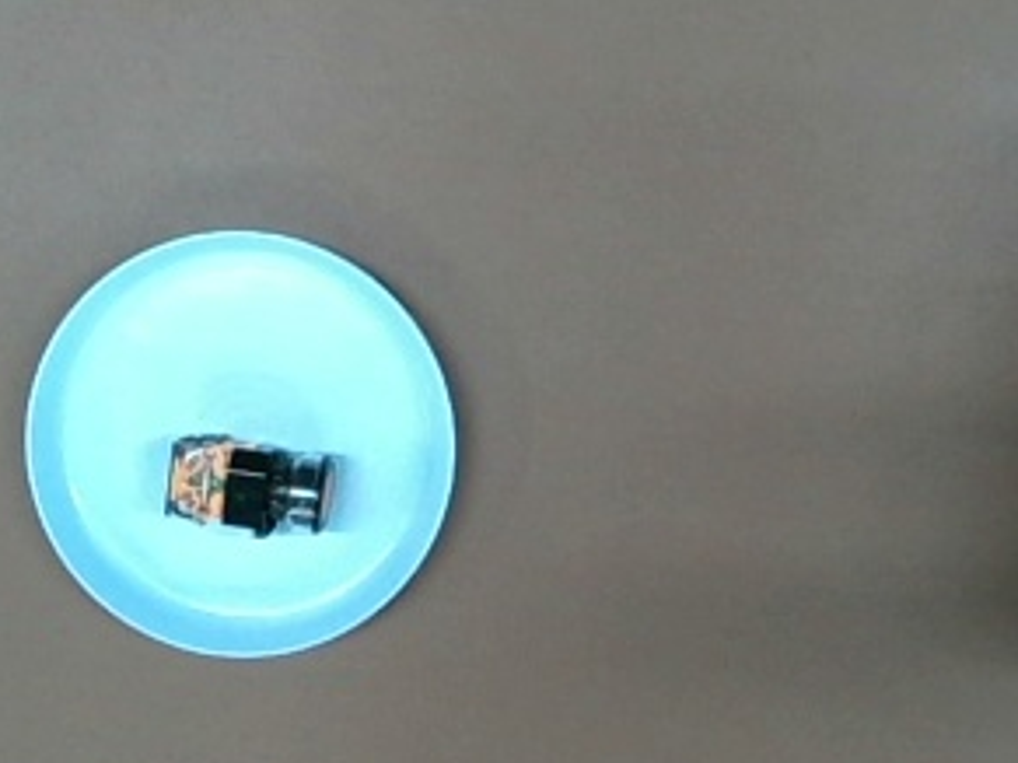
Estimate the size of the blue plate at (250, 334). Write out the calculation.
True span ≈ 18.7 cm
Opposite edges: (26, 444), (453, 444)
Span in the image = 453 - 26 = 427 px
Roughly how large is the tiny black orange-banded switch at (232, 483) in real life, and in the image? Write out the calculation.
True span ≈ 7.0 cm
Opposite edges: (170, 471), (331, 504)
Span in the image = √((331 - 170)² + (504 - 471)²) = 164 px
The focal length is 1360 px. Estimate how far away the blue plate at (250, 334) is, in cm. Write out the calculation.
Distance = focal length · true span / span in the image = 1360 · 18.7 / 427 = 59.6 cm
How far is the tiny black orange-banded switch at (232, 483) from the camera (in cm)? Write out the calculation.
Distance = focal length · true span / span in the image = 1360 · 7.0 / 164 = 58.0 cm
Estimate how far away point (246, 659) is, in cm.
61.2
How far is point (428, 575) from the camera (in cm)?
60.8
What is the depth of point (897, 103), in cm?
58.7
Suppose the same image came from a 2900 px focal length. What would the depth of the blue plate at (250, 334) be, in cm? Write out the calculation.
Distance = focal length · true span / span in the image = 2900 · 18.7 / 427 = 127.0 cm
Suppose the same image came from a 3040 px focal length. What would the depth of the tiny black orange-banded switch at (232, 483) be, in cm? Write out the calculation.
Distance = focal length · true span / span in the image = 3040 · 7.0 / 164 = 129.8 cm
